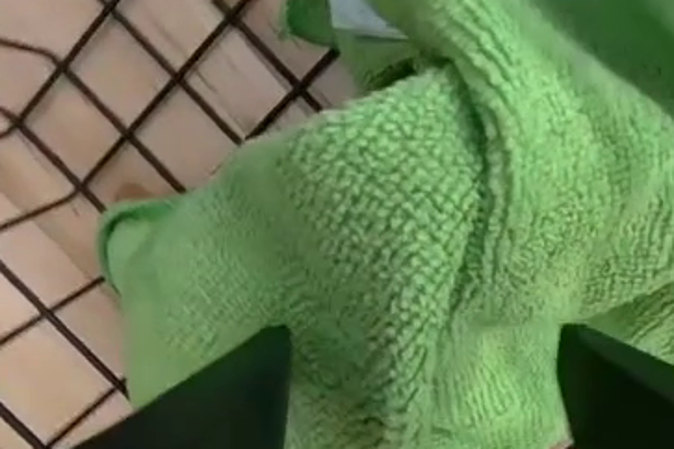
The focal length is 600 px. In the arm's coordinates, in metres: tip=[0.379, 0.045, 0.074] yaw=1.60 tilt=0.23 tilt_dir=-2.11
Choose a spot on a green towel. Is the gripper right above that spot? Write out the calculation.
Green towel: at (647, 164)
Where the gripper would land: (434, 350)
Error right in the picture ≈ 0.036 m
Error up in the picture ≈ 0.034 m
Picture right, in the arm's axes = (cos(yaw), sin(yaw)) = (cos(1.60), sin(1.60)) = (-0.029, 1.000)
Picture up, in the arm's axes = (-sin(yaw), cos(yaw)) = (-1.000, -0.029)
Move = error right × picture right + error up × picture up = 0.036 × (-0.029, 1.000) + 0.034 × (-1.000, -0.029) = (-0.035, 0.035) m
Target = tip + move = (0.379, 0.045) + (-0.035, 0.035) = (0.344, 0.080) m
Length of the move = √((-0.035)² + 0.035²) = 0.049 m
Lined up (within 0.02 m)? 0.049 ≥ 0.02, so no
